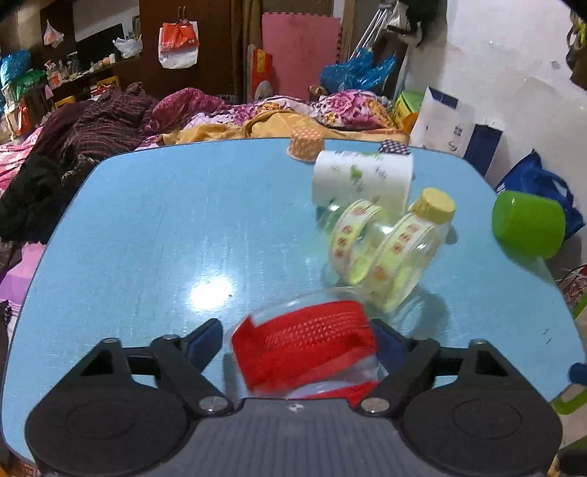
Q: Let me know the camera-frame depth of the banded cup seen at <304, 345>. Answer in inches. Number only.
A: 4.7
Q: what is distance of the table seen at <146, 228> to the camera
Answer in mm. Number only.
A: 232
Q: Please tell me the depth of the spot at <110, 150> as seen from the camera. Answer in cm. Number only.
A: 74.7
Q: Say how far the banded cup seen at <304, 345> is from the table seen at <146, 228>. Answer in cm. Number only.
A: 19.6
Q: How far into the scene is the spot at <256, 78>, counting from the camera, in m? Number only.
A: 2.039
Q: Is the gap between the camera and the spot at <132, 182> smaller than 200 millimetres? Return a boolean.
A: false
